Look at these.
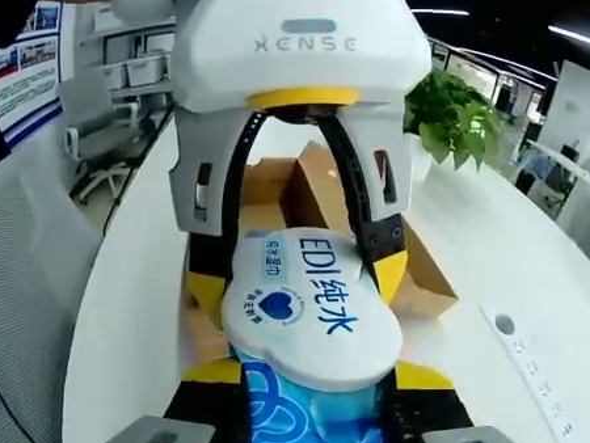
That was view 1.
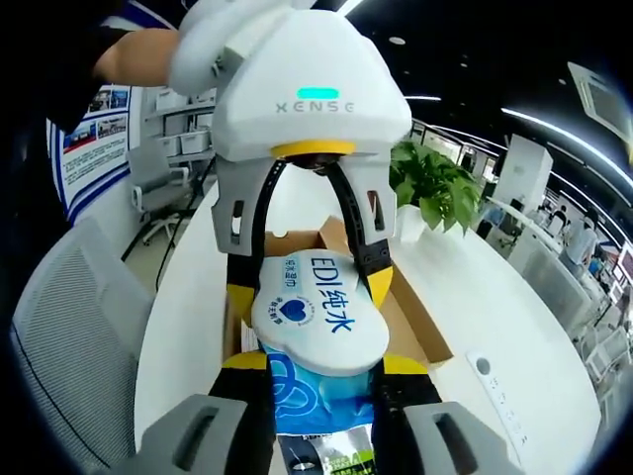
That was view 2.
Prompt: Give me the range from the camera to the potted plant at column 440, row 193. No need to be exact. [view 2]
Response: 48 centimeters.

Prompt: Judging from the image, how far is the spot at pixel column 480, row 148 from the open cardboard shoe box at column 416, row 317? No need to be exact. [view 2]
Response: 635 centimeters.

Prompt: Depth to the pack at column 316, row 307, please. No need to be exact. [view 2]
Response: 11 centimeters.

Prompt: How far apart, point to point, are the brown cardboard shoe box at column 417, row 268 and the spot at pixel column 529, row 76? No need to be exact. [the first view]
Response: 638 centimeters.

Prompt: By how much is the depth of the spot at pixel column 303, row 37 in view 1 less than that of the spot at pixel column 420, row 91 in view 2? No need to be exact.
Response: 347 centimeters.

